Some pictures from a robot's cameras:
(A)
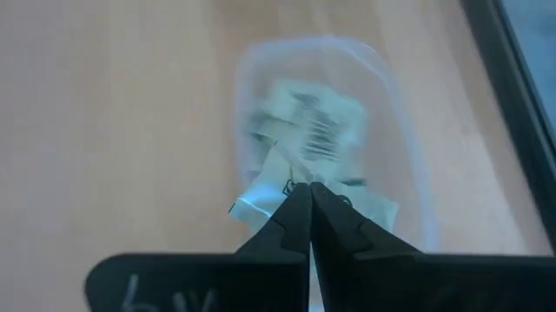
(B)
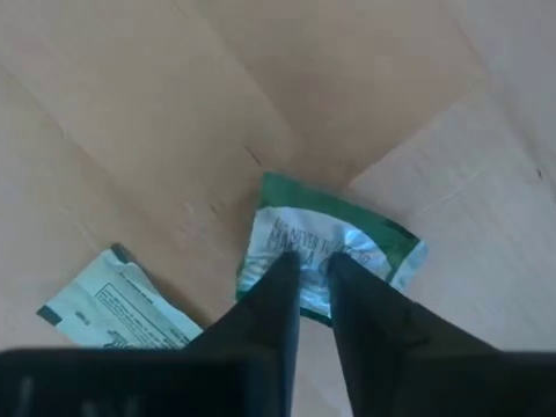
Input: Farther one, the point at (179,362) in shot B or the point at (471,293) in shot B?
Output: The point at (471,293) in shot B.
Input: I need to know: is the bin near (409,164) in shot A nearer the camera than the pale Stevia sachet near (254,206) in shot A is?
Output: No.
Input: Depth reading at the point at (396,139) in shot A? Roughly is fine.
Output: About 22 centimetres.
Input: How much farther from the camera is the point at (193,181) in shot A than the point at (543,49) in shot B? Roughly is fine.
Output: 9 centimetres.
